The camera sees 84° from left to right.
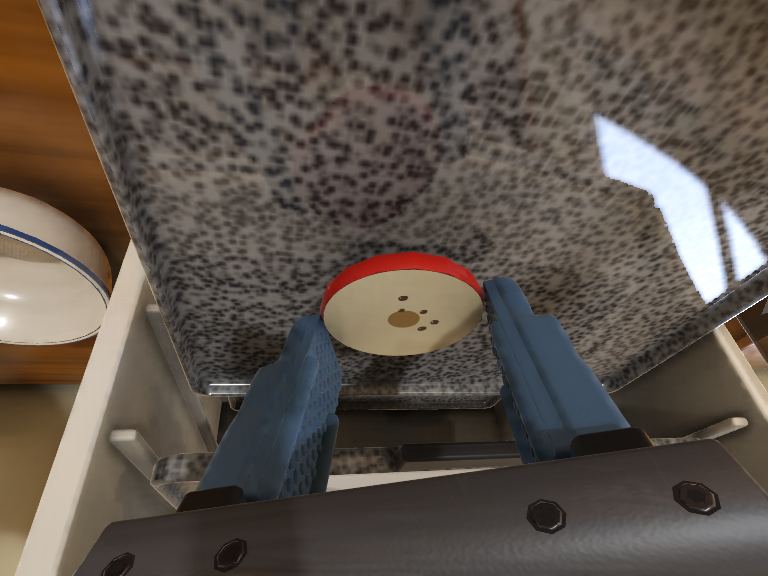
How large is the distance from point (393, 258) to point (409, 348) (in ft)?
0.165

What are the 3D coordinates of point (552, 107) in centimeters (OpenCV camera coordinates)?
(5.1, -5.4, 12.8)

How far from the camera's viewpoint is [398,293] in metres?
0.131

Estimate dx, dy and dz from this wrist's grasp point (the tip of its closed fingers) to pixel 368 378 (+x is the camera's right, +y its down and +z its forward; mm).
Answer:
(-19, 43, 125)

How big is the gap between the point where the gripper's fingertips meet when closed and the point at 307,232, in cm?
5.4

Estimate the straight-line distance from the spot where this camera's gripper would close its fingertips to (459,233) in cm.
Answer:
4.7

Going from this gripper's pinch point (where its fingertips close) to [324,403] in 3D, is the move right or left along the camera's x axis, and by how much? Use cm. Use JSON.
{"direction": "left", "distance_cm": 2.7}

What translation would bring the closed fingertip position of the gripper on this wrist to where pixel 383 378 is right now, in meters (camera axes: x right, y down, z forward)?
(-0.009, 0.044, 0.127)

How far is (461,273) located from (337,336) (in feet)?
0.168

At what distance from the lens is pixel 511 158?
0.143 m

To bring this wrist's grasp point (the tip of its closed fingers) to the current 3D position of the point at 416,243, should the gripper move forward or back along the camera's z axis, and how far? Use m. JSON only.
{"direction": "forward", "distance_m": 0.021}

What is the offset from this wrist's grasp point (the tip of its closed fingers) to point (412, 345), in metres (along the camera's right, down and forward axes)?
(0.002, 0.006, 0.007)

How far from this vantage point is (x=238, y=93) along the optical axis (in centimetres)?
11.7

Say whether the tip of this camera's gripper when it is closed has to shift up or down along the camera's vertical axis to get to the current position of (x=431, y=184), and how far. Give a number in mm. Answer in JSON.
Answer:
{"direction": "up", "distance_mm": 51}

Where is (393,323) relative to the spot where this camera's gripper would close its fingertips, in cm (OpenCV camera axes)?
(-0.6, -0.3, -0.6)

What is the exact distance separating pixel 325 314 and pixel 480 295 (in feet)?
0.165

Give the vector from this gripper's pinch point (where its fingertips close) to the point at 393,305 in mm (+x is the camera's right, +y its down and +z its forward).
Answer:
(-6, -10, -16)

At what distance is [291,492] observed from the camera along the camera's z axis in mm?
98

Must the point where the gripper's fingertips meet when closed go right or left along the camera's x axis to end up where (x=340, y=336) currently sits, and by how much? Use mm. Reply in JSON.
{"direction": "left", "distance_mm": 24}

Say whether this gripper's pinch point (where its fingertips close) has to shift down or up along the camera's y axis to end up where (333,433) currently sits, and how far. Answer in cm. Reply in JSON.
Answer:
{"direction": "down", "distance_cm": 2.8}
